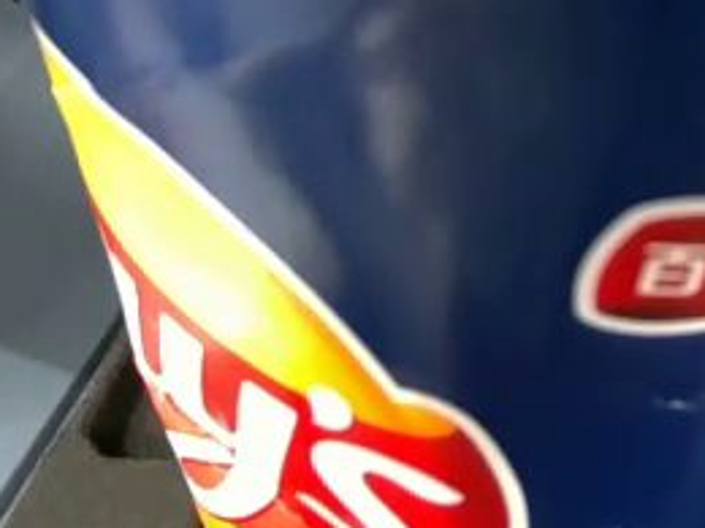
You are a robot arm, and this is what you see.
[INFO] the surface at (440, 396) observed depth (m): 0.050
[INFO] distance between the surface at (494, 234) and the surface at (131, 6) (m): 0.020
[INFO] the surface at (25, 299) z distance from camera (m): 0.360
[INFO] the surface at (397, 152) depth (m): 0.040
[INFO] closer to viewer the surface at (39, 518) vs the surface at (494, 234): surface at (494, 234)
[INFO] distance from camera to the surface at (131, 6) (m): 0.040
